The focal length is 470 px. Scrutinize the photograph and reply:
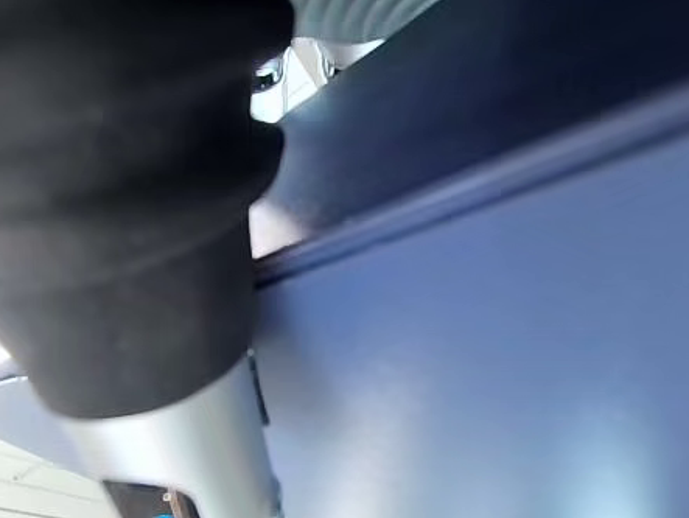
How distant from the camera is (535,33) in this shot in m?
0.068

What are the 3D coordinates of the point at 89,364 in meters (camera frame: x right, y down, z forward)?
(-0.036, 0.015, 0.061)

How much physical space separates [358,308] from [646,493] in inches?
2.66

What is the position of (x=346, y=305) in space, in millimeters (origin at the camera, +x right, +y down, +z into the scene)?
(0, 7, 68)

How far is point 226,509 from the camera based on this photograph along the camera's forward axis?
0.261ft

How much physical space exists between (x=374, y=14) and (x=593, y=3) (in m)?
0.071

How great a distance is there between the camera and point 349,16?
0.410 ft

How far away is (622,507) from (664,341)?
0.057 metres

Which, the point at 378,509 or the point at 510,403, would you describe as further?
the point at 378,509

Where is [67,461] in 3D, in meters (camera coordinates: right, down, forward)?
(-0.126, 0.092, 0.194)

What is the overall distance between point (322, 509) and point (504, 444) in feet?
0.306

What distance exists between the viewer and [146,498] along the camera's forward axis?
7.4 cm

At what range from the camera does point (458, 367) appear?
0.236 feet

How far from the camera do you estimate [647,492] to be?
8.9 centimetres

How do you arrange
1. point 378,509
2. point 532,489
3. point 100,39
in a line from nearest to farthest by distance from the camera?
point 100,39 < point 532,489 < point 378,509

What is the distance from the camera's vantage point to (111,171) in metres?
0.051

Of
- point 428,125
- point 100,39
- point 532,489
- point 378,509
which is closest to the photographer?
point 100,39

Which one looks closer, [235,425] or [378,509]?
[235,425]

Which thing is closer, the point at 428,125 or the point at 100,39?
the point at 100,39

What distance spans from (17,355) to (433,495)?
0.099m

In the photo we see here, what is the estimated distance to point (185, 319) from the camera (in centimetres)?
6.3

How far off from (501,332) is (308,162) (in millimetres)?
42

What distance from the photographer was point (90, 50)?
45mm
